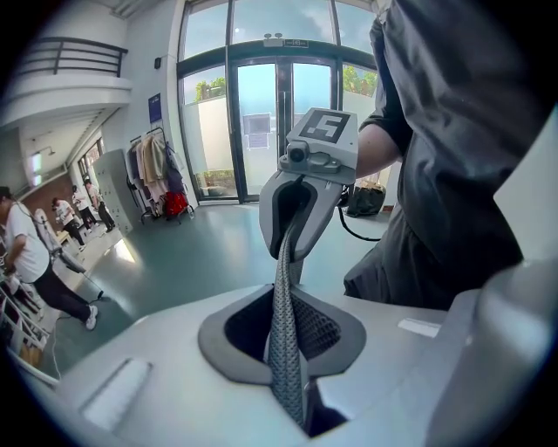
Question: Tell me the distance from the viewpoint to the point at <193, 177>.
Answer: ~200.4cm

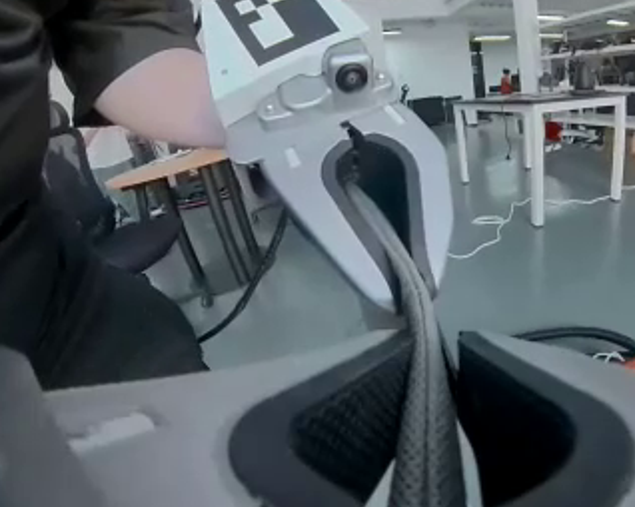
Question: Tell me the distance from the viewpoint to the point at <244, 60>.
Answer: ~15.1cm

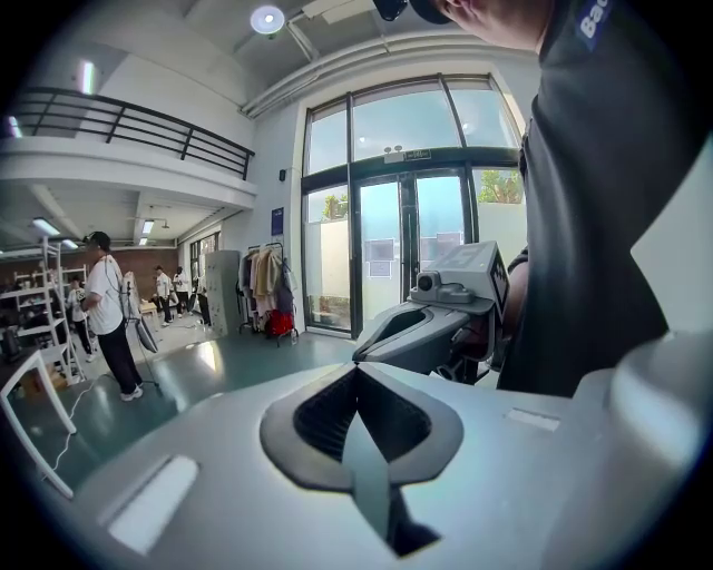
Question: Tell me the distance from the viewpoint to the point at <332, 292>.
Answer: ~247.8cm

